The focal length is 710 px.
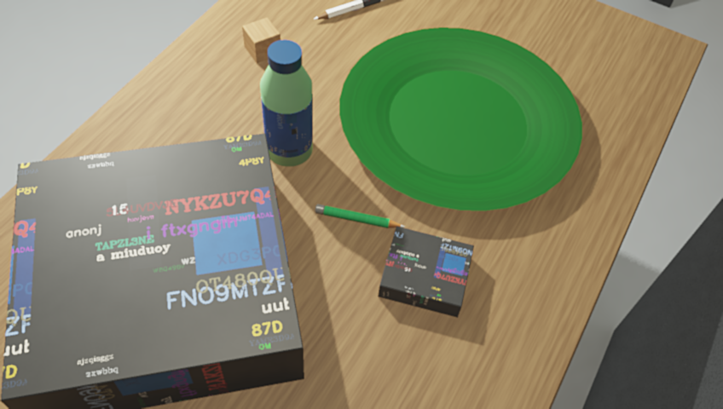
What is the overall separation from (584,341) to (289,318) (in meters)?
0.984

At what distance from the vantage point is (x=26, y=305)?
21.52 inches

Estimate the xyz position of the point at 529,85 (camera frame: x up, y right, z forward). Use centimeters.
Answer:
(13.2, 18.6, 78.7)

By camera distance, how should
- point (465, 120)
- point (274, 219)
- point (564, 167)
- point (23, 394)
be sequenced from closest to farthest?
point (23, 394) < point (274, 219) < point (564, 167) < point (465, 120)

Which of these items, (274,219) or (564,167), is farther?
(564,167)

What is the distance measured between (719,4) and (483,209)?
168.5 cm

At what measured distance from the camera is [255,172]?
0.630 m

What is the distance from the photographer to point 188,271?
571mm

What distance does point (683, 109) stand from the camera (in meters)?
1.756

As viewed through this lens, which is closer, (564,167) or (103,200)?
(103,200)

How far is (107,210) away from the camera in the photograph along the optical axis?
1.966 feet

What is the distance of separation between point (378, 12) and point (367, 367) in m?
0.451

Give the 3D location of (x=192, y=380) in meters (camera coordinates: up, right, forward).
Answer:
(-0.135, -0.130, 0.546)

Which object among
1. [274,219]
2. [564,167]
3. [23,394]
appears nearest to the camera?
[23,394]

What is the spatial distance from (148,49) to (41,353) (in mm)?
1375

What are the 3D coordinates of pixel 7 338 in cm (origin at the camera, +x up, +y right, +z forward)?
(-10.0, -26.4, 53.0)

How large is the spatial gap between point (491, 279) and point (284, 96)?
25.2 centimetres

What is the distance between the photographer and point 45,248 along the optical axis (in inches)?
22.66

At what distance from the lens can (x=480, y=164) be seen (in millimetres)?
729

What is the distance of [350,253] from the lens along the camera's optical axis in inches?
26.17

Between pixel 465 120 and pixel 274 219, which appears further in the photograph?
pixel 465 120

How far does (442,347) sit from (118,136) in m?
0.390

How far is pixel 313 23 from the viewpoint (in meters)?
0.841
